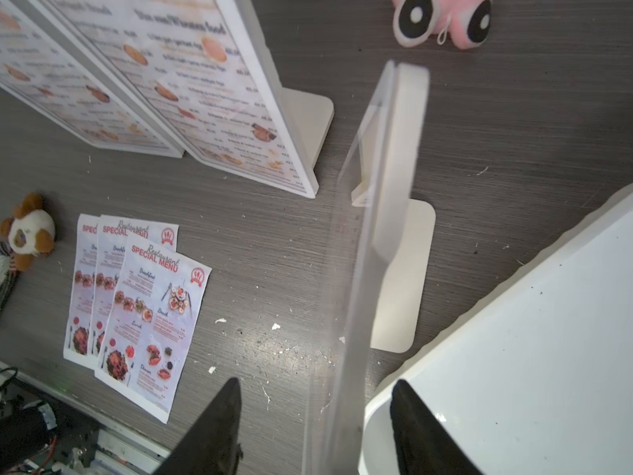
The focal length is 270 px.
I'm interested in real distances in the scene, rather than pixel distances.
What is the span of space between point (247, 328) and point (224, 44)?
27.0 cm

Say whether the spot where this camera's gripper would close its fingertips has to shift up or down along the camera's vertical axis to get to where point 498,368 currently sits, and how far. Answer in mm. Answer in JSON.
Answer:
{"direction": "down", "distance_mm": 63}

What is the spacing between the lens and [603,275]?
221mm

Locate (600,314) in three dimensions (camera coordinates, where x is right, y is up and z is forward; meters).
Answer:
(0.246, -0.062, 0.220)

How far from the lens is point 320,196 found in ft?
0.982

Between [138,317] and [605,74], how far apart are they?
56.9 cm

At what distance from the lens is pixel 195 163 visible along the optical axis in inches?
13.74

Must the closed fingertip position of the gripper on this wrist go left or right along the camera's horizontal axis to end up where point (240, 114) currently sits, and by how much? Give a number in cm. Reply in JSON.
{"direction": "left", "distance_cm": 5.9}

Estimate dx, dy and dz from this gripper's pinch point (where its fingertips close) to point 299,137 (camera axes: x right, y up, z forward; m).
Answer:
(-0.017, 0.123, 0.113)

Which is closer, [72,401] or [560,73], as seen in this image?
[560,73]

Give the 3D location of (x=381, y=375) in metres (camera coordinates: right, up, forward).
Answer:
(0.068, -0.135, 0.274)

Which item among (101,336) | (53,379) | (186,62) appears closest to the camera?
(186,62)

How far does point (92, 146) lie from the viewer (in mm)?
392

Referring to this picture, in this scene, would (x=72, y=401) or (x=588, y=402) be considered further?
(x=72, y=401)

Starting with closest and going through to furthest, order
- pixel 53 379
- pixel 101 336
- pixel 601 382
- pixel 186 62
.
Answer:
pixel 186 62, pixel 601 382, pixel 101 336, pixel 53 379

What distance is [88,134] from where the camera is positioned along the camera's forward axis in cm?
35.7

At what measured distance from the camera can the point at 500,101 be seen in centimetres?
25.0

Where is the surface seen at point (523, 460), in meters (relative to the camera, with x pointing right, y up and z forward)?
(0.190, -0.190, 0.235)

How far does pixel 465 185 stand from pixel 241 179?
25.0cm

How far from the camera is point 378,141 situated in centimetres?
8.1

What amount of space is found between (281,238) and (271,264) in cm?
3.2

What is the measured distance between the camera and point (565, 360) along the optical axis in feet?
0.744

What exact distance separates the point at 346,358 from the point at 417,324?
0.697 feet

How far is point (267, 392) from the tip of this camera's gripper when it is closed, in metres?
0.255

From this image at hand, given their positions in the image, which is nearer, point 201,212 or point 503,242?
point 503,242

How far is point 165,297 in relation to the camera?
0.360 metres

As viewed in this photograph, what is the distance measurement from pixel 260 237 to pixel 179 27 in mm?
205
